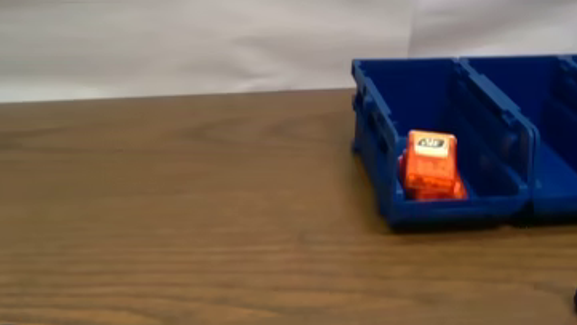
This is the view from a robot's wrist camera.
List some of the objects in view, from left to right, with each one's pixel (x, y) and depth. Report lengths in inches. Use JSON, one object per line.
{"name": "blue plastic bin", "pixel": [392, 98], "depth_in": 19.2}
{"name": "orange candy package", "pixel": [429, 164], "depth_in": 15.3}

